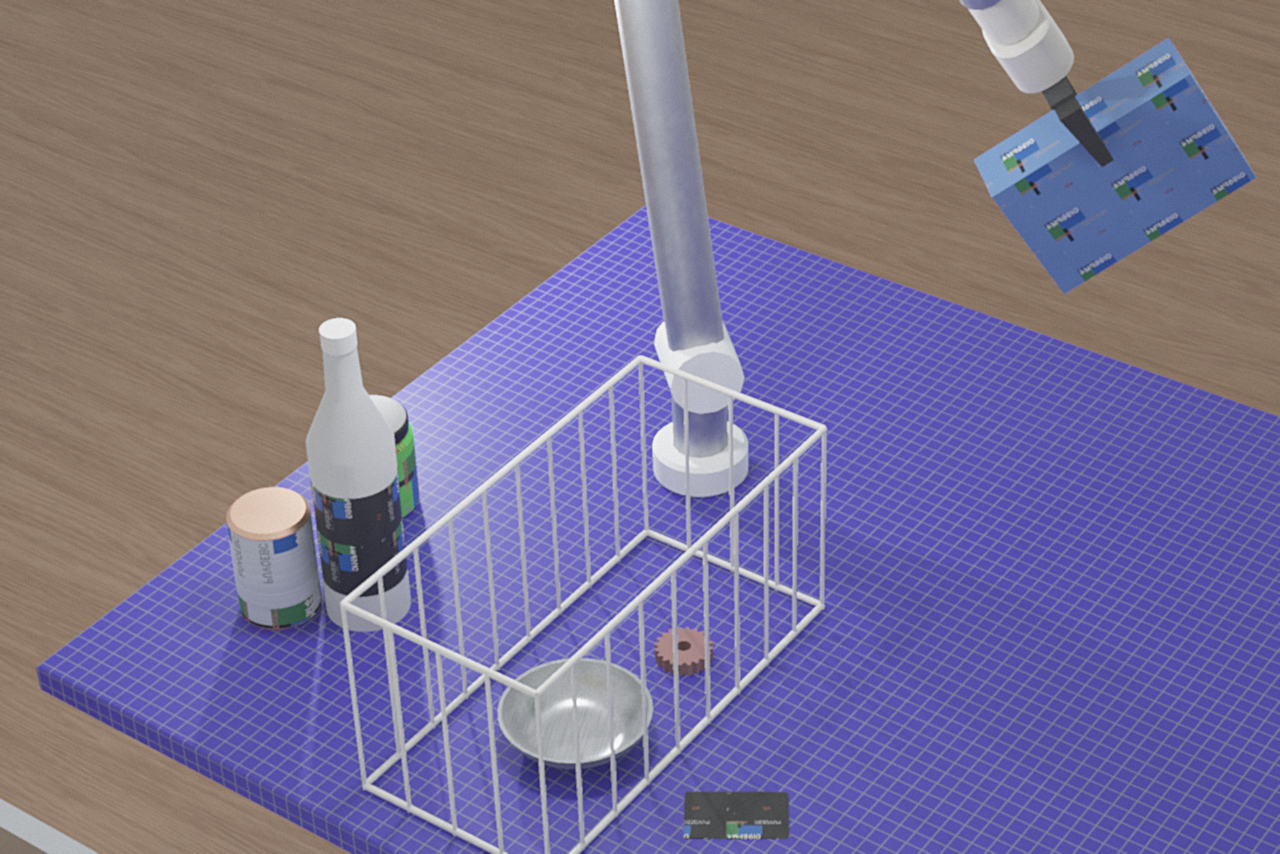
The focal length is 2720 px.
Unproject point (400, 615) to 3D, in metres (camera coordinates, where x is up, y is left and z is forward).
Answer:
(-0.169, 0.215, 2.439)

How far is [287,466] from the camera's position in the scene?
12.886ft

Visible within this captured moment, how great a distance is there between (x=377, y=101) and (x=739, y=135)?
25.57 inches

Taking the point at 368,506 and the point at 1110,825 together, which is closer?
the point at 1110,825

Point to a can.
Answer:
[274, 558]

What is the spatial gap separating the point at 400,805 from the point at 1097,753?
58.2 cm

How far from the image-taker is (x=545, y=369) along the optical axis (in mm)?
2751

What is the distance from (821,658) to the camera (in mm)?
2382

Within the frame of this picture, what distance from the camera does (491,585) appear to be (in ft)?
7.63

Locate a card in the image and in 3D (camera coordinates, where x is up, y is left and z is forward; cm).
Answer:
(736, 815), at (-31.8, -7.9, 222.7)

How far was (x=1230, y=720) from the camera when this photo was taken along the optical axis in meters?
2.30

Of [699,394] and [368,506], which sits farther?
[699,394]

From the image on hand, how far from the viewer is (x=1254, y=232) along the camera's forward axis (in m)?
4.36

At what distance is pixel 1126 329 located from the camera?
4148 millimetres

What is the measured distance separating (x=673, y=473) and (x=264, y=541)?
0.41 m

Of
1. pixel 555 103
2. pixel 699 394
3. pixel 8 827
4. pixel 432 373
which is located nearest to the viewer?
pixel 8 827

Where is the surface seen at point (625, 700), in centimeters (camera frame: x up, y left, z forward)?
(-23.4, 1.2, 232.5)

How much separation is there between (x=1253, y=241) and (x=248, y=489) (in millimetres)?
1647

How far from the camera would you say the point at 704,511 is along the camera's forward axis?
8.385 ft
